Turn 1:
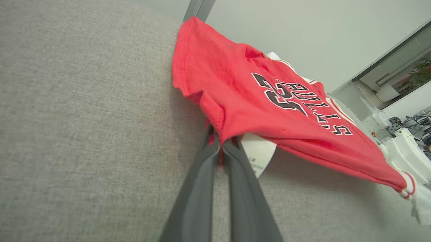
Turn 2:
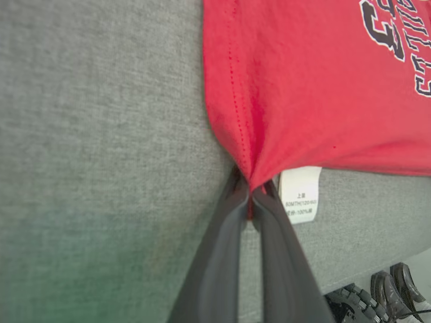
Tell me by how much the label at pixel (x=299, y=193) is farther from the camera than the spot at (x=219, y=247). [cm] 5.1 cm.
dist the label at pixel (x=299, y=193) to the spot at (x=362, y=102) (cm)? 8.6 cm.
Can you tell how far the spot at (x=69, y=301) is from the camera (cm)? 7.3 cm.
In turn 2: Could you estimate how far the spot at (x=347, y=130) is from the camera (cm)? 12.8 cm.
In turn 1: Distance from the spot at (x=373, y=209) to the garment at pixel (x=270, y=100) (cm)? 24.5 cm.
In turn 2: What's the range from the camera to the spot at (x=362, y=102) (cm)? 14.1 cm.
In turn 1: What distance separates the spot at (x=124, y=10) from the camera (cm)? 21.7 cm.
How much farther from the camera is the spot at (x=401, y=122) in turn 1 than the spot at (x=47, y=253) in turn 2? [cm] 260.6 cm.
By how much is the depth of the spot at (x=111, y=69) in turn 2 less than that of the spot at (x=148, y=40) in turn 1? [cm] 12.4 cm.
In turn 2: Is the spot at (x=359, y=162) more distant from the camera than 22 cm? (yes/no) No.
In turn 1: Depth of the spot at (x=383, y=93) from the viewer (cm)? 385.3 cm.
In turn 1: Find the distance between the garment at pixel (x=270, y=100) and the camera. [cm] 20.4 cm.
